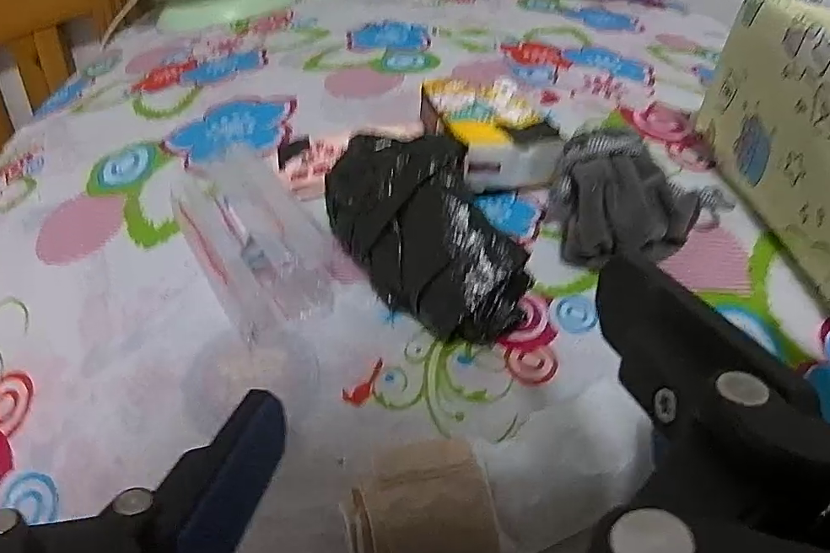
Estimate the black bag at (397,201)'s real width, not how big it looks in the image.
4.3 cm
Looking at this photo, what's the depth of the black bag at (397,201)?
17.4 cm
